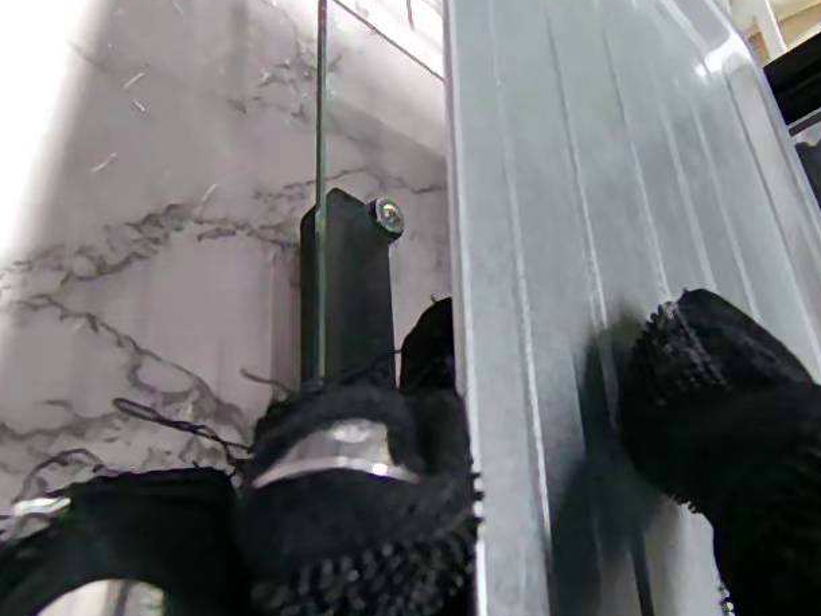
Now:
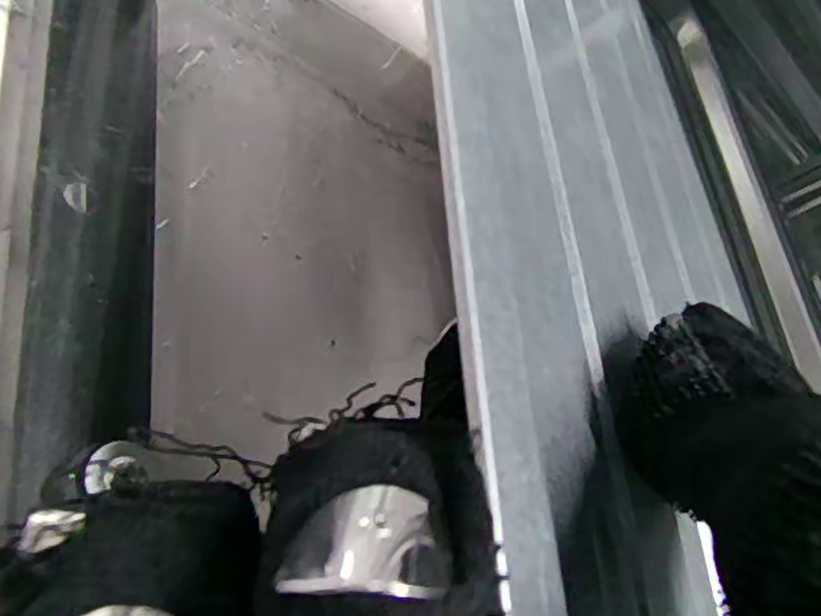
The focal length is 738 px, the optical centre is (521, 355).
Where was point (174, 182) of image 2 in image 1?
hidden
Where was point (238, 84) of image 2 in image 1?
[412, 270]
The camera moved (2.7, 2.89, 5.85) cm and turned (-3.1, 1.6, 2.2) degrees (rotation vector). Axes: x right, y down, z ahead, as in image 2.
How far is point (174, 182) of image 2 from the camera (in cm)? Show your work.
Same point in image 1: hidden, so can't triangulate
Depth ≈ 16.2 cm
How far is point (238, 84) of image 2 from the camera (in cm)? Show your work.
Same point in image 1: (412, 270)
Lens distortion: small
With the camera's turn undone = (412, 270) rotated by (3.1, -1.6, -2.2) degrees = (386, 233)
Parallax in y = 233 - 84 = 149 px
Pixels from centre = 233 - 355 = -122 px
Depth = (focal length · move down - pixels from centre · move ahead) / parallax = (738 · 2.89 - (-122) · 5.85) / 149 = (2132.82 - (-713.7)) / 149 = 2846.52 / 149 = 19.1 cm
